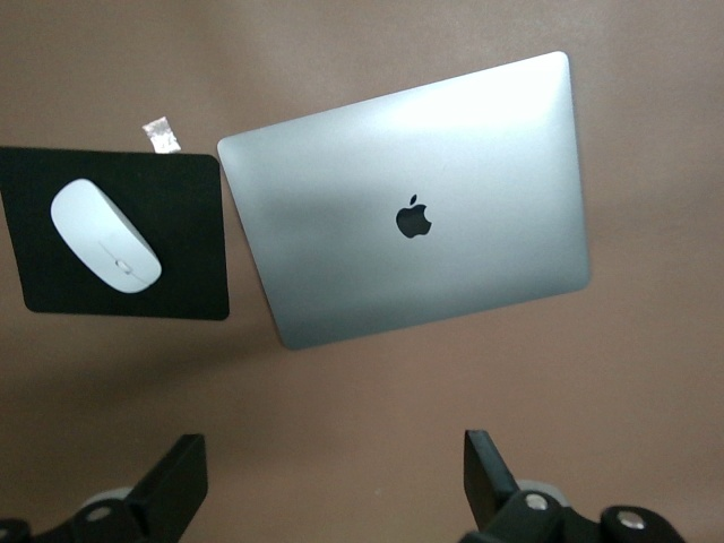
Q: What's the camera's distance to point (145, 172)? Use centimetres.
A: About 39.4 cm.
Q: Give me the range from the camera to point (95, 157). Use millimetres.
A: About 391 mm.
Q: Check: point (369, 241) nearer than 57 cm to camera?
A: Yes.
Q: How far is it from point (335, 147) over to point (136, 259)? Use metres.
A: About 0.209 m.
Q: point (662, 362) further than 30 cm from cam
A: Yes.
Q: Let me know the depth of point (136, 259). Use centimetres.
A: About 40.1 cm.
